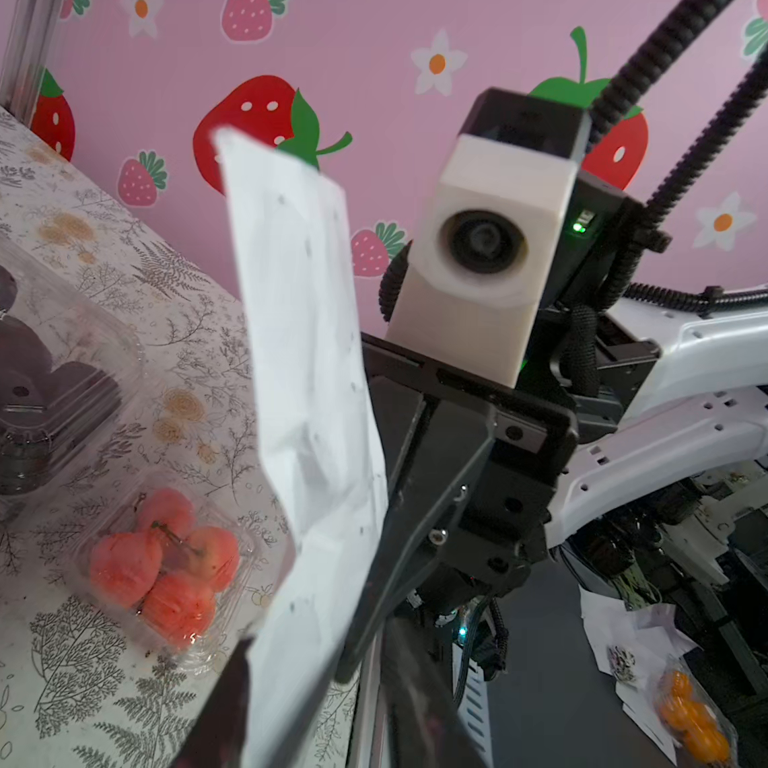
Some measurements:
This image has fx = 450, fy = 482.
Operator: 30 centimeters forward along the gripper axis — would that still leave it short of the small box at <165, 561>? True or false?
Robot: false
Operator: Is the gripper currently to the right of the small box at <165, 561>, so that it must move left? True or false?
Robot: true
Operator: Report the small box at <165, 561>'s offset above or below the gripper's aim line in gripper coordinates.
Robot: down 12.9 centimeters
